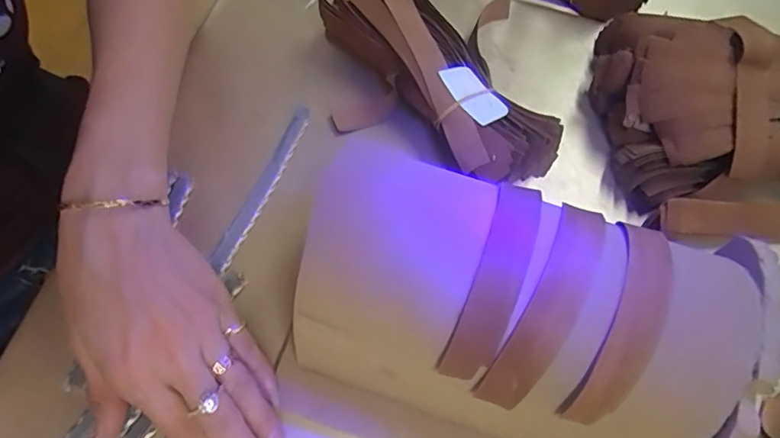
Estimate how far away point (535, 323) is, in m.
0.221
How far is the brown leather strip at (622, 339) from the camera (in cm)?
22.7
